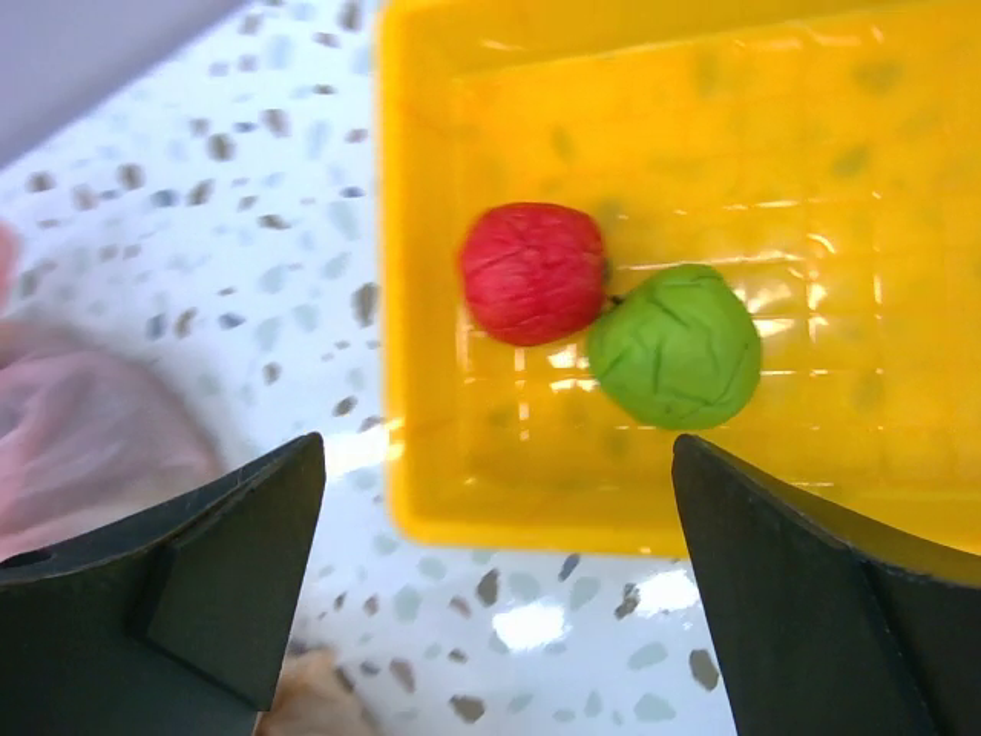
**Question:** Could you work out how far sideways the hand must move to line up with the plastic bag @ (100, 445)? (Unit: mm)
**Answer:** 211 mm to the left

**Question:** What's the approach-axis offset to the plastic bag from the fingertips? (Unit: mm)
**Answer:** about 92 mm

